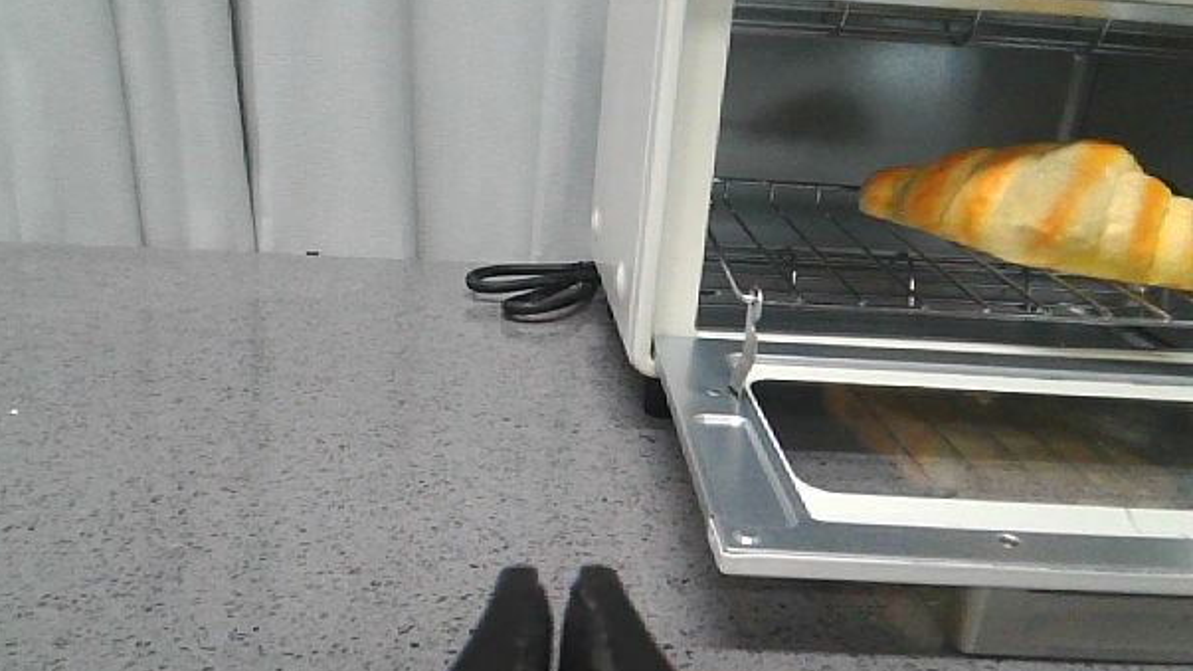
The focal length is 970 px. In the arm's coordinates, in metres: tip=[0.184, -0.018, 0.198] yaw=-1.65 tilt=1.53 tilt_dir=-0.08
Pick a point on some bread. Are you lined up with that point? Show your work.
Bread: at (1063, 206)
Spot straight below the gripper: below the image
Offset right in the image ≈ 0.207 m
Offset up in the image ≈ 0.288 m
Image right, in the arm's axes = (cos(yaw), sin(yaw)) = (cos(-1.65), sin(-1.65)) = (-0.079, -0.997)
Image up, in the arm's axes = (-sin(yaw), cos(yaw)) = (0.997, -0.079)
Move = offset right * image right + offset up * image up = 0.207 * (-0.079, -0.997) + 0.288 * (0.997, -0.079) = (0.271, -0.229) m
Target = tip + move = (0.184, -0.018) + (0.271, -0.229) = (0.455, -0.247) m
Length of the move = sqrt(0.271^2 + (-0.229)^2) = 0.355 m
Lined up (within 0.02 m)? 0.355 >= 0.02, so no
